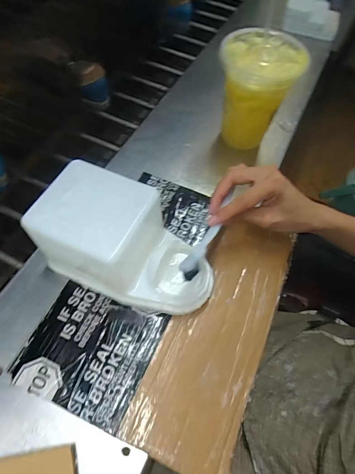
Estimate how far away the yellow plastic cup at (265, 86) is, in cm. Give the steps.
Endpoints: (254, 27), (254, 148)
Physical span ≈ 18.1 cm
Span in the image = 148 − 27 = 121 px
Focal length ≈ 310 px
Depth = focal length × physical span / span in the image = 310 × 18.1 / 121 = 46.4 cm
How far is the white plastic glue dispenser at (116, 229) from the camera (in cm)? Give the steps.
Endpoints: (30, 206), (212, 289)
Physical span ≈ 22.2 cm
Span in the image = √((212 − 30)² + (289 − 206)²) = 200 px
Depth = focal length × physical span / span in the image = 310 × 22.2 / 200 = 34.4 cm
